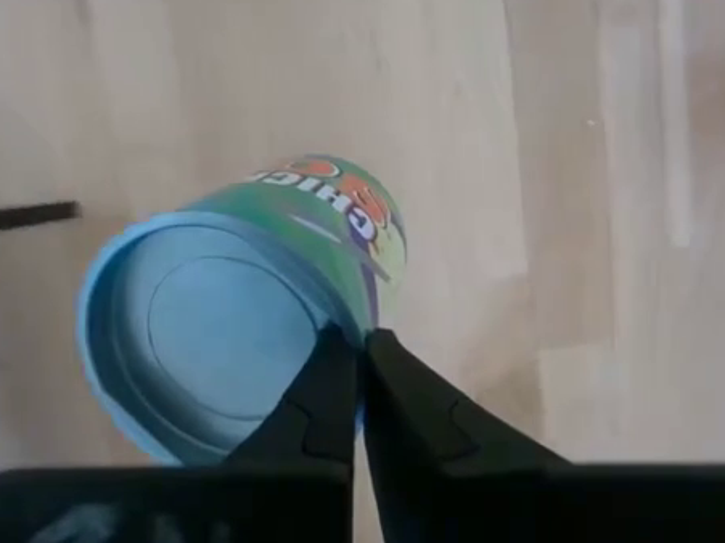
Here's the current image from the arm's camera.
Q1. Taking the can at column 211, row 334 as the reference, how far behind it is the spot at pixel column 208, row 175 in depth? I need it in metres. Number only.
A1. 0.191

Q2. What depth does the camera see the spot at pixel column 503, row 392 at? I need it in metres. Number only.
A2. 0.337

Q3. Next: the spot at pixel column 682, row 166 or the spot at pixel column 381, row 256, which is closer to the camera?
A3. spot at pixel column 381, row 256

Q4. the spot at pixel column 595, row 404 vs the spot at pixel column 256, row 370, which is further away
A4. spot at pixel column 595, row 404

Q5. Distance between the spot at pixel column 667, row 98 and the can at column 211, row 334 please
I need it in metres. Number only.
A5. 0.299

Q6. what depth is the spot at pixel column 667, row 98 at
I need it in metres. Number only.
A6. 0.306

